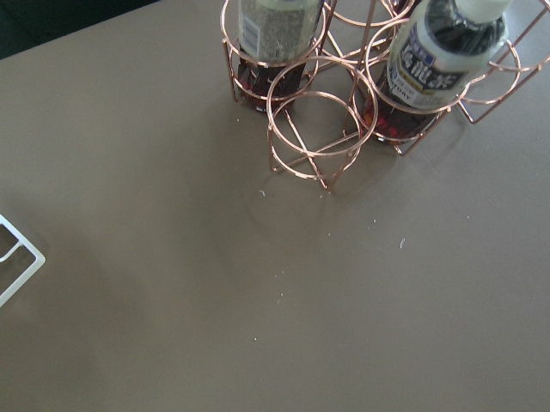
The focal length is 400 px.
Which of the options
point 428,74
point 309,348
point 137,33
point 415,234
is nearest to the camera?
point 428,74

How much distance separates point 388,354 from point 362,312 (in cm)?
4.5

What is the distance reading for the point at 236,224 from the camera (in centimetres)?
40.6

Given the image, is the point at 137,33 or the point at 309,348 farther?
the point at 137,33

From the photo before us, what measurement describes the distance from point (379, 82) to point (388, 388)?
10.97 inches

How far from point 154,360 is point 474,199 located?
0.357 metres

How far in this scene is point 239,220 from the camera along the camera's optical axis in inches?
16.04

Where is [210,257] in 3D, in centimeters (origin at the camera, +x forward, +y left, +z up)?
(39.8, 6.4, -4.9)

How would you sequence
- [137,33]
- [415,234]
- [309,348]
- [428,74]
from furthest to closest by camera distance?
[137,33] > [415,234] > [309,348] > [428,74]

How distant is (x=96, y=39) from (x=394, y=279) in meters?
0.417

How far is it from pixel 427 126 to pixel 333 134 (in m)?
0.097

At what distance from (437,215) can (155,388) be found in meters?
0.323

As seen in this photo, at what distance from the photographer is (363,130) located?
42.3 cm

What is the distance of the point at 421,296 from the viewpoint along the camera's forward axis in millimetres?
392

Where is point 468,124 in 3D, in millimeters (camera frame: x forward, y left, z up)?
(433, -210, 91)

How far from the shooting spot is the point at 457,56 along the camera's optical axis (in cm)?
25.3

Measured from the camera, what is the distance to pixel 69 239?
40.1cm

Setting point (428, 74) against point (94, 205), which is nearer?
point (428, 74)

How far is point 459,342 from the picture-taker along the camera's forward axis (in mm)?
383

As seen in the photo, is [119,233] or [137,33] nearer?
[119,233]

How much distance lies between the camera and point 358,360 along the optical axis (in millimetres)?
378

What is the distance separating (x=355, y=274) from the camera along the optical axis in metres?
0.397

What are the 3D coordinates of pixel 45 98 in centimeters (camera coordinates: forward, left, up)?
(43.4, 25.1, 12.0)
